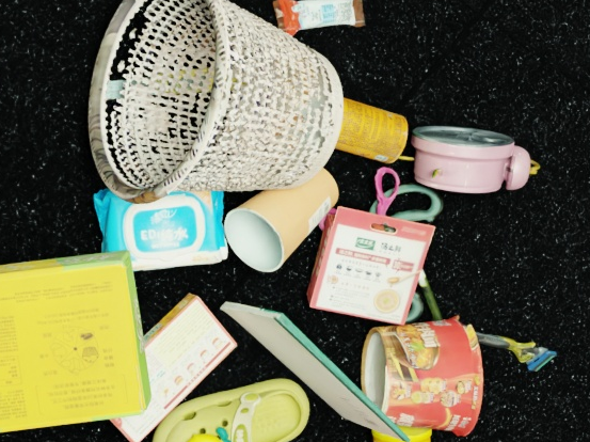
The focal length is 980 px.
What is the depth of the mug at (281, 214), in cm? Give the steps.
Edges: (233, 252), (337, 185)
Real span parallel to the image plane ≈ 13.5 cm
Span in the image = √((337 - 233)² + (252 - 185)²) = 124 px
Depth = focal length × real span / span in the image = 980 × 13.5 / 124 = 106.7 cm
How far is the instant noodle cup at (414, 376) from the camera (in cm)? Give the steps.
Edges: (361, 376), (483, 376)
Real span parallel to the image plane ≈ 14.1 cm
Span in the image = 483 - 361 = 122 px
Depth = focal length × real span / span in the image = 980 × 14.1 / 122 = 113.3 cm
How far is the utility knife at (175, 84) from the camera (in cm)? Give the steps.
Edges: (104, 89), (231, 76)
Real span parallel to the image plane ≈ 13.9 cm
Span in the image = √((231 - 104)² + (89 - 76)²) = 128 px
Depth = focal length × real span / span in the image = 980 × 13.9 / 128 = 106.4 cm
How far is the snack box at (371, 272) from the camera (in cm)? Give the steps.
Edges: (317, 255), (419, 276)
Real span parallel to the image plane ≈ 11.8 cm
Span in the image = √((419 - 317)² + (276 - 255)²) = 104 px
Depth = focal length × real span / span in the image = 980 × 11.8 / 104 = 111.2 cm
